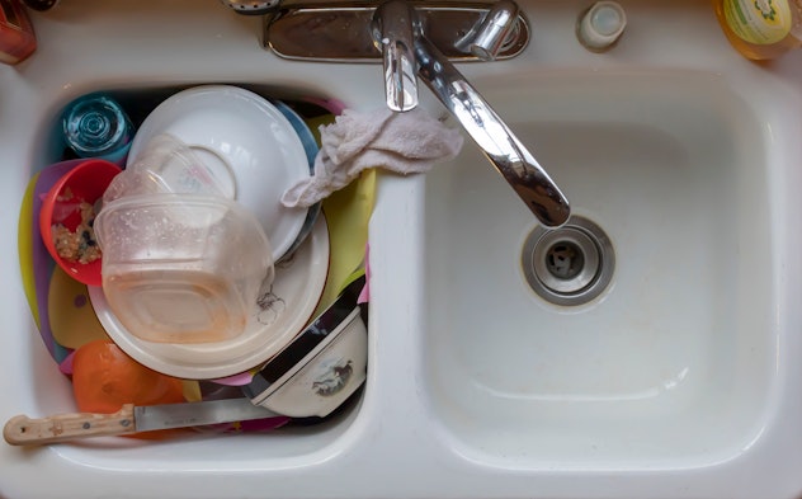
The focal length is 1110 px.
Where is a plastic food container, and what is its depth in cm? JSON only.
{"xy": [182, 266], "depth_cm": 103.7}
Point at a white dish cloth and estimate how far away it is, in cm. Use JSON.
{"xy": [373, 150], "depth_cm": 109.2}
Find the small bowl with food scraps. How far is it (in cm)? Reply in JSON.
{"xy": [76, 219], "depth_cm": 111.5}
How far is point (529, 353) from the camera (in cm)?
122.6
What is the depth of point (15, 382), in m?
1.089
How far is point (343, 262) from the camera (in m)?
1.164
